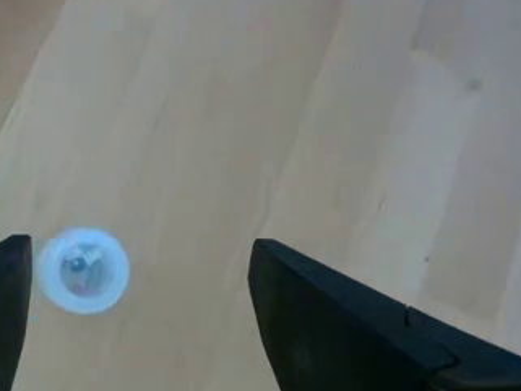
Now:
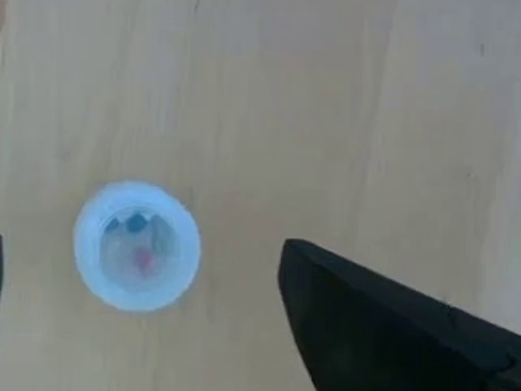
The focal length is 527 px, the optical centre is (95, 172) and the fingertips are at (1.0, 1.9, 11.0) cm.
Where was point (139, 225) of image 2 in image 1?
[95, 253]
